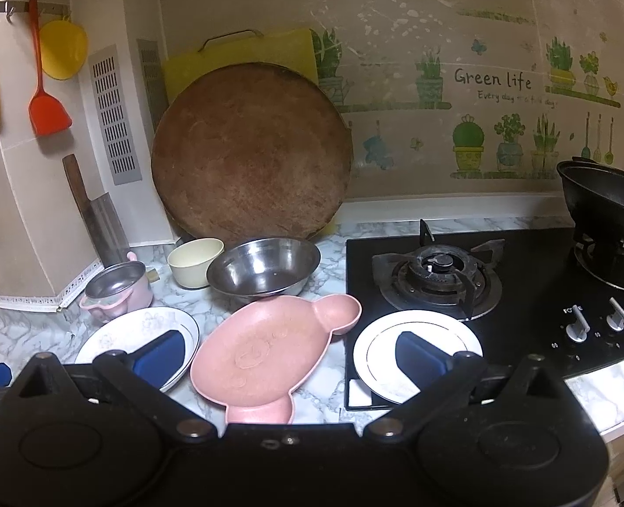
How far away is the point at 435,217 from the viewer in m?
0.724

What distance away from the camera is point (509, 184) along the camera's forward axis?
0.672m

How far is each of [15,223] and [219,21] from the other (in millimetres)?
591

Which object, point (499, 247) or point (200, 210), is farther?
point (200, 210)

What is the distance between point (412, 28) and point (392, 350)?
2.064 ft

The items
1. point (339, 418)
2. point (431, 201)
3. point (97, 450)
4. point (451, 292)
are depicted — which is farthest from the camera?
point (431, 201)

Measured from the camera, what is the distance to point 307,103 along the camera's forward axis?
52.4cm

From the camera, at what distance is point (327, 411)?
0.321 m

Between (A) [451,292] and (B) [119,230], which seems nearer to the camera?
(A) [451,292]

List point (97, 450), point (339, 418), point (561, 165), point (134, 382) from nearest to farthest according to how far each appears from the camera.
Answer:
point (97, 450)
point (134, 382)
point (339, 418)
point (561, 165)

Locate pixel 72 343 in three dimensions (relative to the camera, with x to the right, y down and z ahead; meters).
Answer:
(-0.427, 0.162, 0.452)

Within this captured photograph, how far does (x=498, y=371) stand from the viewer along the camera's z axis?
0.257ft

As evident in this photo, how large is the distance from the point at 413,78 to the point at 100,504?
29.32 inches

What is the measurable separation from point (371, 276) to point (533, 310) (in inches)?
10.97

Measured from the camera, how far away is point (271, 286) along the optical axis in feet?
1.850

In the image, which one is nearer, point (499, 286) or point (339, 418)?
point (339, 418)

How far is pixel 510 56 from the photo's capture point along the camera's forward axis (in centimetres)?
53.6

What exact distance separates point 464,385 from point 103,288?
24.74 inches

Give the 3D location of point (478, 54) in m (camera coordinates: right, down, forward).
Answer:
(0.374, -0.435, 0.550)

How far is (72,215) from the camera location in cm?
51.6

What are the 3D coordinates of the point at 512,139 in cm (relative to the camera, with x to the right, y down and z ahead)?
(47.3, -26.5, 62.3)

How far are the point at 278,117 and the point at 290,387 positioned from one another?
0.435 metres

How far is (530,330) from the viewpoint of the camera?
37.0 centimetres
